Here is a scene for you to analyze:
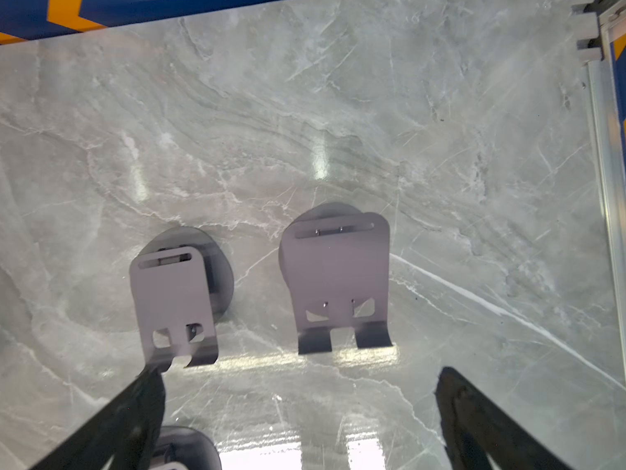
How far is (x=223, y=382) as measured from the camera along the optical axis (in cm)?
23.5

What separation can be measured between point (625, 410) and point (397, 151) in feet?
0.87

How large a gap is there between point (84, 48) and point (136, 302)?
0.697 ft

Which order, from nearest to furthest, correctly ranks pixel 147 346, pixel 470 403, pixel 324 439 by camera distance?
pixel 470 403 < pixel 147 346 < pixel 324 439

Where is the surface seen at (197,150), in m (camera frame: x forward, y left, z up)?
(0.231, 0.099, 0.068)

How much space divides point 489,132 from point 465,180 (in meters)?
0.04

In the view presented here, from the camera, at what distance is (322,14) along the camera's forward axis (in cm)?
23.1

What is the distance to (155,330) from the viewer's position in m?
0.21

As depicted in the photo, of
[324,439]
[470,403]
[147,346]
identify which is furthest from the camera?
[324,439]

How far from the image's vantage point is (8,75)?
0.23 m

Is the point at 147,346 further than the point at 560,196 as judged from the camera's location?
No

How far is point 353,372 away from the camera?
236 mm

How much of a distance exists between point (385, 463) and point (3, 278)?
0.36m

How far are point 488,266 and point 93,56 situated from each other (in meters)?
0.38

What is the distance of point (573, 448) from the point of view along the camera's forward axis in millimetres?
239

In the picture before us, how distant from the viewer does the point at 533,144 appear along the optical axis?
23.6cm

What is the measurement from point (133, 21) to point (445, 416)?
0.34 metres

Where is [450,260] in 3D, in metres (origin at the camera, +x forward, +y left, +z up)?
(0.235, -0.113, -0.019)

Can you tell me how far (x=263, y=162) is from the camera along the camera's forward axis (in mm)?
232

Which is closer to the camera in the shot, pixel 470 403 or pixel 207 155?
pixel 470 403

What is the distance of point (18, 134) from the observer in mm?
229

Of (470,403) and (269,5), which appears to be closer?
(470,403)

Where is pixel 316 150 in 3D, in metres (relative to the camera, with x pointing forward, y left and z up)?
(0.233, -0.003, 0.067)
